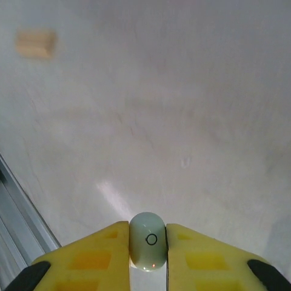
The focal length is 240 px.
sensor-to-spot at pixel (219, 254) distance (centimetres):
6.9
the green earbud near (148, 233) camera depth (centimetres):
8.6
the green earbud near (148, 233)–the spot at pixel (14, 216) distance (centimetres):
27.3
farther from camera (the spot at pixel (196, 56) vs the spot at pixel (262, 145)):
spot at pixel (196, 56)
